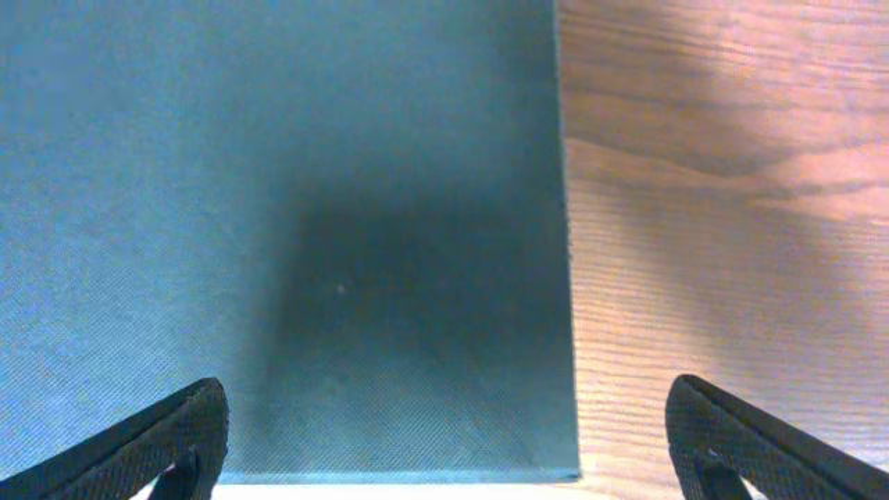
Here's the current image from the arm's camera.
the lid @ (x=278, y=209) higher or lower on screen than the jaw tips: Higher.
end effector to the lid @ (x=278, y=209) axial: 5.8 cm.
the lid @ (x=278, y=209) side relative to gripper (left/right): Left.
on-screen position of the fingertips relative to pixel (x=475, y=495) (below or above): Above.
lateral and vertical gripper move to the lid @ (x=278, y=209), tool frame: Left: 5.0 cm, then up: 2.5 cm.
